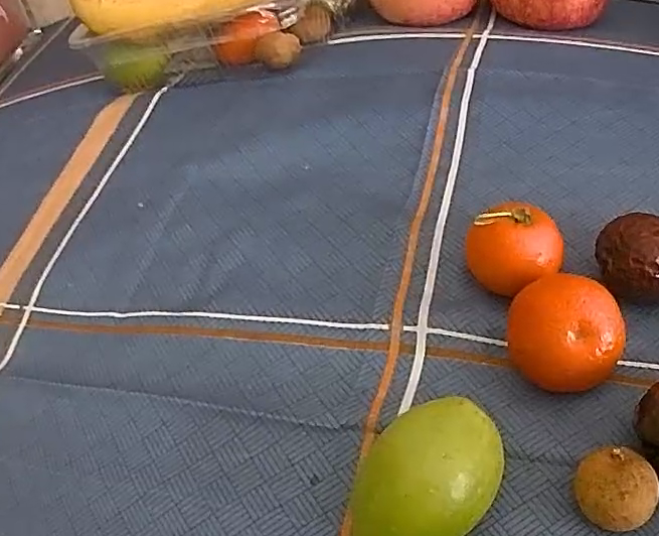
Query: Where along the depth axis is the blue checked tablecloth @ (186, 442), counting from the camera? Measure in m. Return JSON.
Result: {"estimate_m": 0.216}
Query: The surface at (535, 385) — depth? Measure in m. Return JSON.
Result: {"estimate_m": 0.198}
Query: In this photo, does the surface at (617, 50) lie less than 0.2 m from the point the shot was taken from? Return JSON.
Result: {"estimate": false}
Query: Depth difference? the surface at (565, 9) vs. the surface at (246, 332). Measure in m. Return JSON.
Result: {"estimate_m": 0.089}
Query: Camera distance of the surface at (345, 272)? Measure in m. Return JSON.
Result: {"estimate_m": 0.250}
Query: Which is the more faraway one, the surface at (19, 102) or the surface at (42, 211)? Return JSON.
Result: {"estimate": "surface at (19, 102)"}
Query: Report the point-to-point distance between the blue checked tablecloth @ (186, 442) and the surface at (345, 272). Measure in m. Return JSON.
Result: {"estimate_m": 0.091}
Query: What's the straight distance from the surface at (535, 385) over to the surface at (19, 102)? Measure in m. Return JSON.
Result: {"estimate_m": 0.480}
